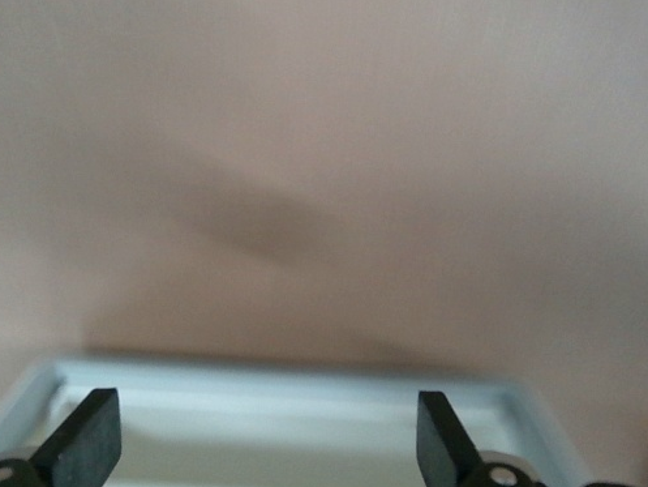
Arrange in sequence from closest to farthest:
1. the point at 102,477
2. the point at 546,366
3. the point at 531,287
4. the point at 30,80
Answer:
the point at 102,477 → the point at 30,80 → the point at 531,287 → the point at 546,366

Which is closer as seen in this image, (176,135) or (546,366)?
(176,135)

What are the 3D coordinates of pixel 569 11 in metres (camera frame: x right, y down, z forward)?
(0.108, -0.102, 0.223)

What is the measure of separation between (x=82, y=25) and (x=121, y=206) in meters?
0.090

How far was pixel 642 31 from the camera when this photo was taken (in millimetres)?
226

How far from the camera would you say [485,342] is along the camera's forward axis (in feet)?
0.973

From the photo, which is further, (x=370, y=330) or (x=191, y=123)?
(x=370, y=330)

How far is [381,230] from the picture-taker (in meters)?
0.267

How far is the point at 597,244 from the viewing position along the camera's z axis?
270 millimetres

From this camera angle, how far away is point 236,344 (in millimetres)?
299

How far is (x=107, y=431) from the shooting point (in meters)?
0.142

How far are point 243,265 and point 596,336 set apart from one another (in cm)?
20.3

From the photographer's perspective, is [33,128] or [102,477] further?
[33,128]

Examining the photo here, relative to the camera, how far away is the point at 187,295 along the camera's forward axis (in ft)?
0.936

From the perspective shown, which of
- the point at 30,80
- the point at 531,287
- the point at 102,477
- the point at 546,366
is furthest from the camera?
the point at 546,366

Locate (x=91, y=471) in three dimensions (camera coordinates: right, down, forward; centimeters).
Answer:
(-6.1, 6.0, 13.1)

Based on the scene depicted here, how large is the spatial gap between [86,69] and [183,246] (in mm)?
100

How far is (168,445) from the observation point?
0.297 metres

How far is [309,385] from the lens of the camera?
29.3 centimetres

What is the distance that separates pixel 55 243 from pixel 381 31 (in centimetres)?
20.5

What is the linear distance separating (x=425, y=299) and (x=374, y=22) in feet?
0.483

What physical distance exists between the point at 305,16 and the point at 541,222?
156 millimetres

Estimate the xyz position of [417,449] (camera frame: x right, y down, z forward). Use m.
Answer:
(0.027, 0.060, 0.151)
